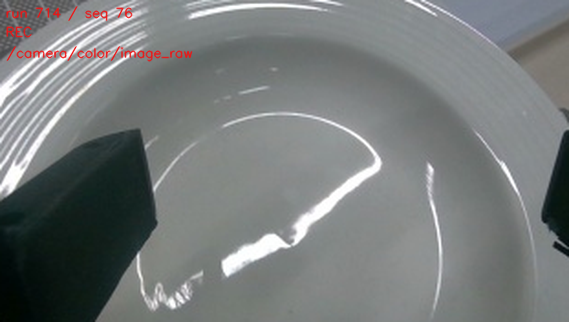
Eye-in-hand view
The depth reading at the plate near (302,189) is fifteen centimetres.
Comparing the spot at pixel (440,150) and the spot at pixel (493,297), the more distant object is the spot at pixel (440,150).
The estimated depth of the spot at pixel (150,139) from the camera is fifteen centimetres.
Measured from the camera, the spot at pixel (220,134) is sixteen centimetres away.
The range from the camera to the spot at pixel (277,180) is fifteen centimetres.
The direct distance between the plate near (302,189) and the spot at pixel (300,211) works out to one centimetre.
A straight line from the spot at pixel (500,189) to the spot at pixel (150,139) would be thirteen centimetres long.
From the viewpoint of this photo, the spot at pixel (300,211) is fifteen centimetres away.
